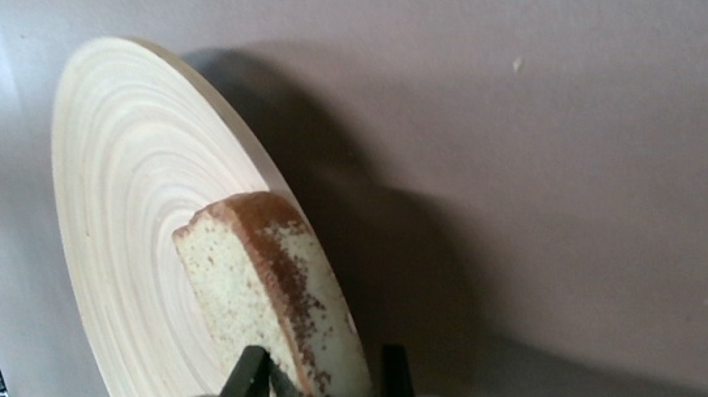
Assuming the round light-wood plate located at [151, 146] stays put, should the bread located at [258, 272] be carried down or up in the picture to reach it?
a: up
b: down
a
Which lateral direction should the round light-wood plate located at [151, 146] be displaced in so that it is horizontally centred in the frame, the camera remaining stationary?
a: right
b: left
a
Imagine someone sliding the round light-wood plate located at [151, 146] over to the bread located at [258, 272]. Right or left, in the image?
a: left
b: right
b
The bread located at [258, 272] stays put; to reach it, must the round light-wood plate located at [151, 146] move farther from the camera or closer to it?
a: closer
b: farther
a
